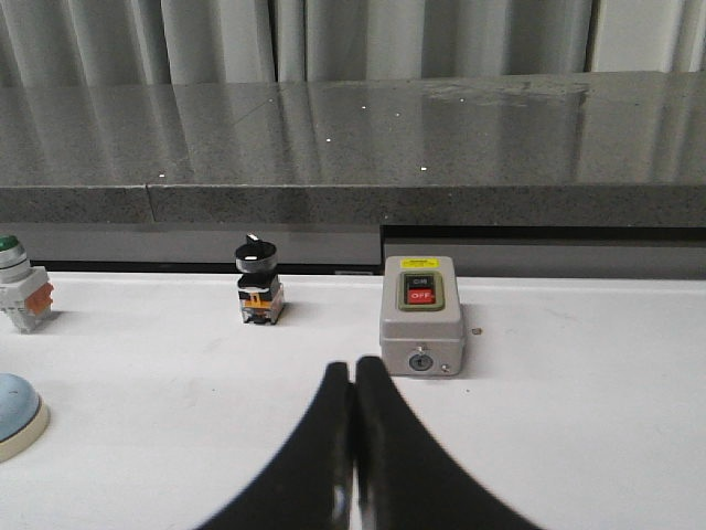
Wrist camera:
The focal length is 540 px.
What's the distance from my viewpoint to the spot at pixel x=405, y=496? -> 6.6 centimeters.
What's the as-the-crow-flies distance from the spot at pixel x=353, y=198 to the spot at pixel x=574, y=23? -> 73.9 centimeters.
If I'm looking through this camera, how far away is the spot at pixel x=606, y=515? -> 29.1 centimeters.
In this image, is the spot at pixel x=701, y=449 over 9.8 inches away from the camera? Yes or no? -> Yes.
